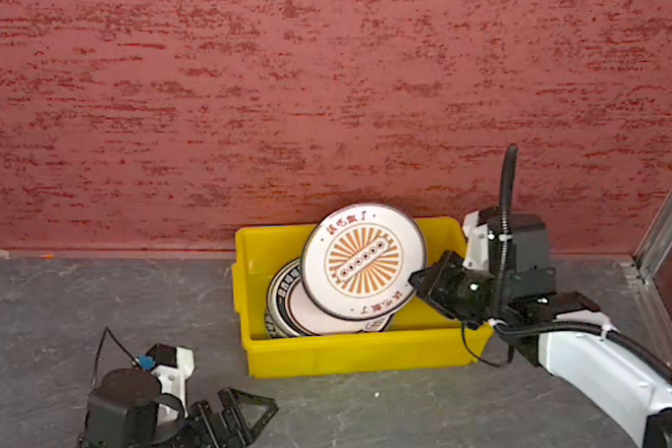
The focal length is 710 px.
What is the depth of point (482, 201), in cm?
119.4
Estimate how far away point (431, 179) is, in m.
1.156
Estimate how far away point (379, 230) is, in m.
1.024
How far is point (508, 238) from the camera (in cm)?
75.4
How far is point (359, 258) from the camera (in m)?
1.013
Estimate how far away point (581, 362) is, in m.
0.658
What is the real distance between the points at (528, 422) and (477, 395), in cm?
8.1
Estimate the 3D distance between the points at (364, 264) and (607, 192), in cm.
47.9
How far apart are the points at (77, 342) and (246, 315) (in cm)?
28.9
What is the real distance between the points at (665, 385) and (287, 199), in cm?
73.1
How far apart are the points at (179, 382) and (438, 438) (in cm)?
42.4
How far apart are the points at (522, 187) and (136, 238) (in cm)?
66.5
